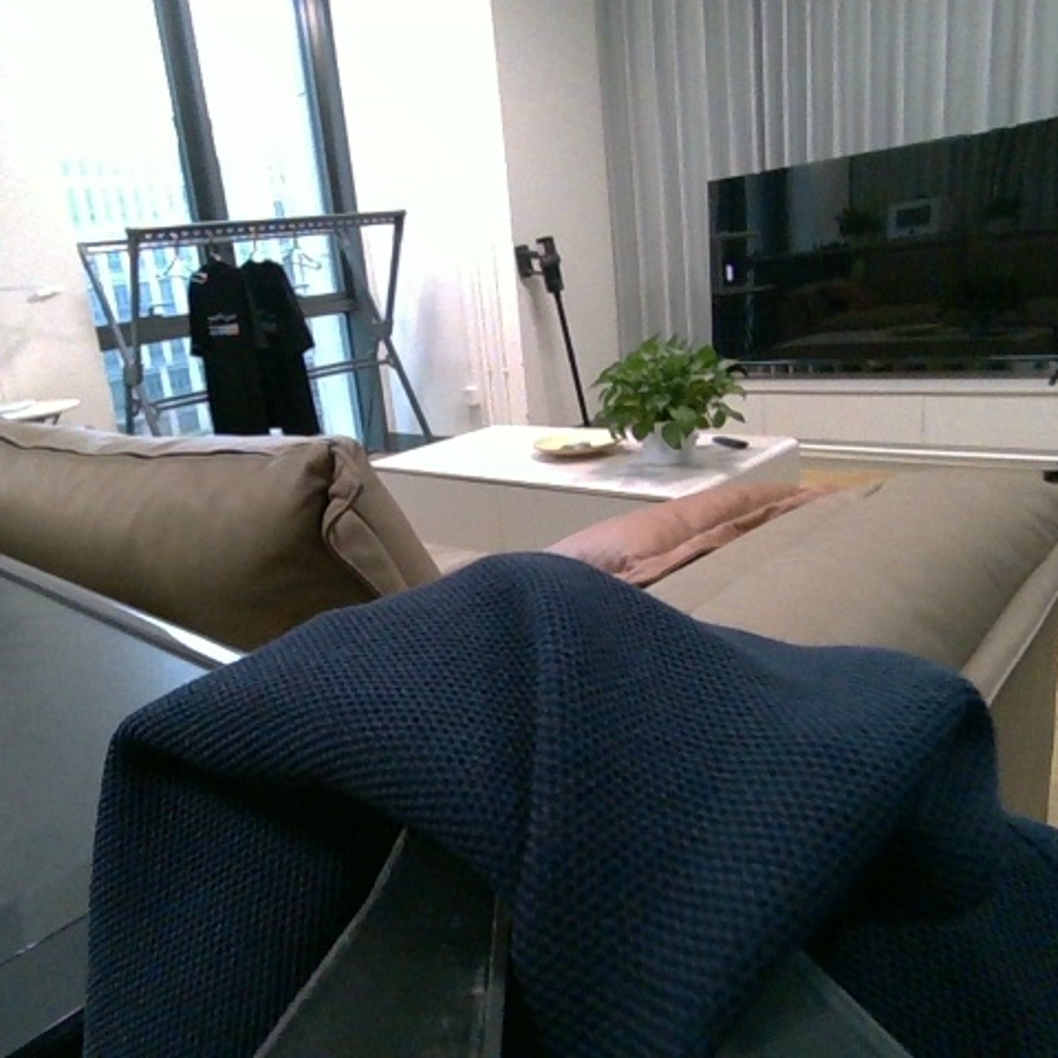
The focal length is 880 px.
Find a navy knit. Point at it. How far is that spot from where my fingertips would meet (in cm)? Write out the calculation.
Where the fingertips would meet: at (515, 701), depth ≈ 10.2 cm
Navy knit: at (646, 748), depth ≈ 6.9 cm
Forward = object depth − fingertip depth = 6.9 − 10.2 = -3.3 cm
Right of the fingertips ≈ 0.7 cm
Down from the fingertips ≈ -0.2 cm
Straight-line distance = √(forward² + right² + down²) = √((-3.3)² + 0.7² + (-0.2)²) = 3.4 cm
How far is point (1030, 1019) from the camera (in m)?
0.086
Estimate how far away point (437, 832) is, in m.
0.069
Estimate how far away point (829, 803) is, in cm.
6.6
